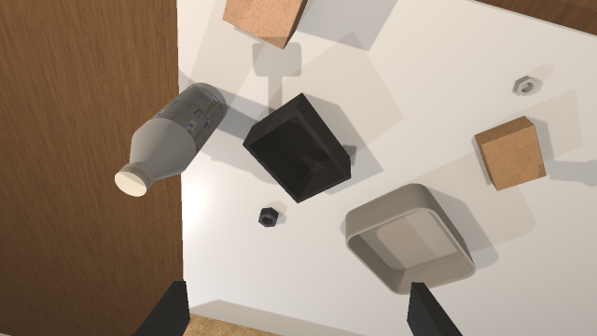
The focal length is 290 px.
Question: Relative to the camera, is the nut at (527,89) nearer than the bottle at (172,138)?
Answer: No

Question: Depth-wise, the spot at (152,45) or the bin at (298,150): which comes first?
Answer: bin at (298,150)

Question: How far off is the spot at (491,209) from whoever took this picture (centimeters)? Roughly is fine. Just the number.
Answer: 47

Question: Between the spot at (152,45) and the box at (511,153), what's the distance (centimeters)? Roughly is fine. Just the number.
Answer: 141

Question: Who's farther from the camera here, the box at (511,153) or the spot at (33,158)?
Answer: spot at (33,158)

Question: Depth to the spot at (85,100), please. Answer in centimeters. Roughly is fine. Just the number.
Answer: 151

